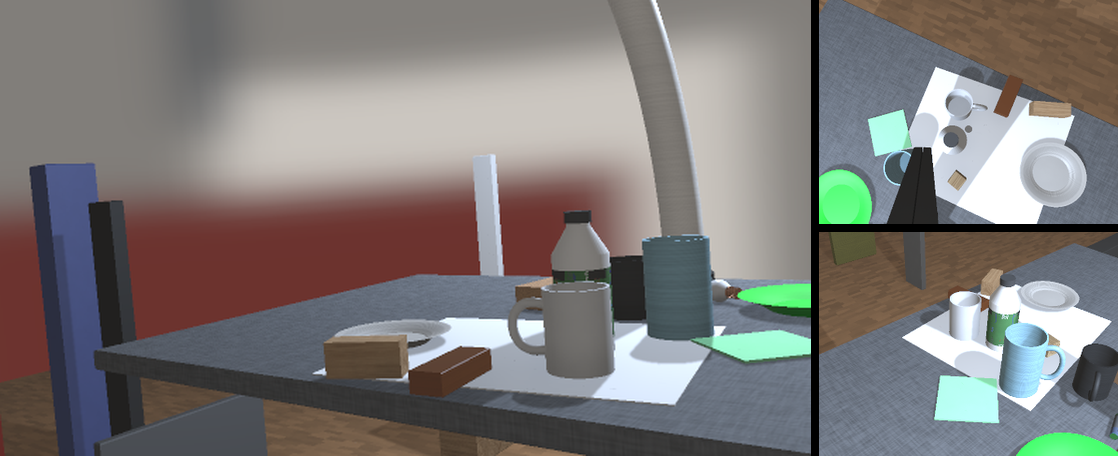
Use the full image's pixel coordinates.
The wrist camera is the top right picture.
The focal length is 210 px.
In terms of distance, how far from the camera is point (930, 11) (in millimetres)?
1488

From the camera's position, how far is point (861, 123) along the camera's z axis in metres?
0.56

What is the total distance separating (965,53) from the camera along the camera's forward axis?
4.765 feet

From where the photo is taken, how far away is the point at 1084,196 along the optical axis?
1.820 ft

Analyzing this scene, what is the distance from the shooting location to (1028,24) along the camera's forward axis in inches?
58.67

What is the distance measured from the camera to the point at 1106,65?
1463 millimetres

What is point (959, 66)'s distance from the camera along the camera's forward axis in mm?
589

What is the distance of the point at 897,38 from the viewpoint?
23.47 inches
